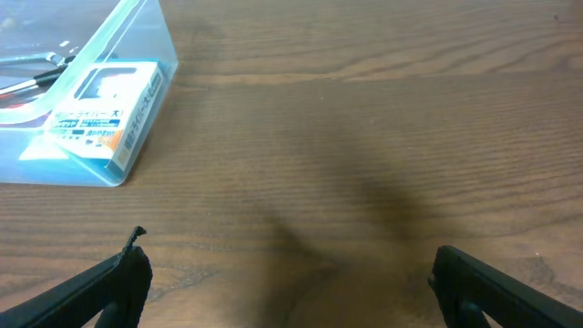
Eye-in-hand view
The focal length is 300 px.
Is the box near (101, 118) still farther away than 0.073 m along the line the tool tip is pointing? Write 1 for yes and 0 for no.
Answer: 1
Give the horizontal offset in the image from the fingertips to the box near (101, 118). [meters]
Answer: About 0.158 m to the left, I think.
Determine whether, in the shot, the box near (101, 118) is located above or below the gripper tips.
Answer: The box near (101, 118) appears above the gripper tips in the shot.
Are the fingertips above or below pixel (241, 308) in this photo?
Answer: In the photo, the fingertips are above pixel (241, 308).
